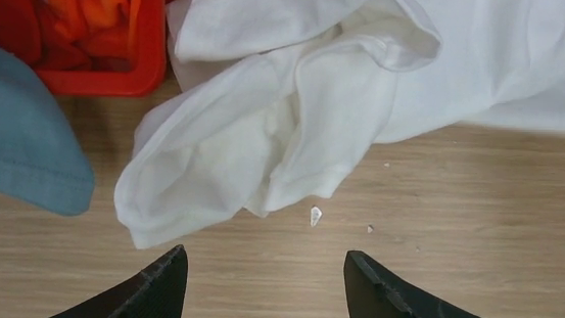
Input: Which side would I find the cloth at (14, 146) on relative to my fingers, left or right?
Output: Left.
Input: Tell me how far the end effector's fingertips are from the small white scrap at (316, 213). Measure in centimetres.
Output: 18 centimetres.
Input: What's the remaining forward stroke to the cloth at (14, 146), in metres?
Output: 0.09 metres.
